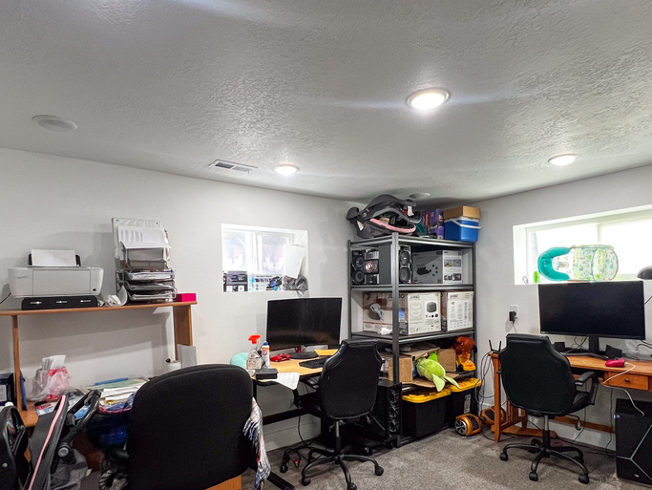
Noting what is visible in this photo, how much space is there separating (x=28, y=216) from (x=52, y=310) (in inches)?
28.1

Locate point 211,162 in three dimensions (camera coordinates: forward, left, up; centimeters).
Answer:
(293, 81, 55)

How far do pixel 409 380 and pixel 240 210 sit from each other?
2161mm

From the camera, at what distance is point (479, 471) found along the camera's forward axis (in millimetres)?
2870

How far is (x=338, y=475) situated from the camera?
9.36 feet

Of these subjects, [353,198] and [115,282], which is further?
[353,198]

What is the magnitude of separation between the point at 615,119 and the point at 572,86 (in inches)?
24.0

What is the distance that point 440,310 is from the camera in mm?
4072

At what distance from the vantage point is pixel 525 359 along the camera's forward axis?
291 centimetres

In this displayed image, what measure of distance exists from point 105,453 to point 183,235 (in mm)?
1755

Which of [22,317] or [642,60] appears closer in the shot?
[642,60]

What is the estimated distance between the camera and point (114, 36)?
1539 mm

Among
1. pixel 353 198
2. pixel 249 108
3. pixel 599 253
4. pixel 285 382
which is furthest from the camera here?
pixel 353 198

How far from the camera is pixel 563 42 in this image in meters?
1.64

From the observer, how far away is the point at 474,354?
4.24m

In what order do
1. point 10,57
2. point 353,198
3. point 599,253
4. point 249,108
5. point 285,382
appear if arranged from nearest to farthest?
point 10,57 < point 249,108 < point 285,382 < point 599,253 < point 353,198

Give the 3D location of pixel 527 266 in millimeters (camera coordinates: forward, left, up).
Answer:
(4076, -2007, -237)

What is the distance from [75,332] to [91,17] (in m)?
1.99

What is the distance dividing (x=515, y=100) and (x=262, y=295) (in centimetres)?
239

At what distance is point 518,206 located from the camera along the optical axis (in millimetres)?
4061

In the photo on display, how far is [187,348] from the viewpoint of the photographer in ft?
9.03

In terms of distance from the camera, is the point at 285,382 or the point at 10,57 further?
the point at 285,382

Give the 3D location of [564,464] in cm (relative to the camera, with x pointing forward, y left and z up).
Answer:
(297, -184, -171)
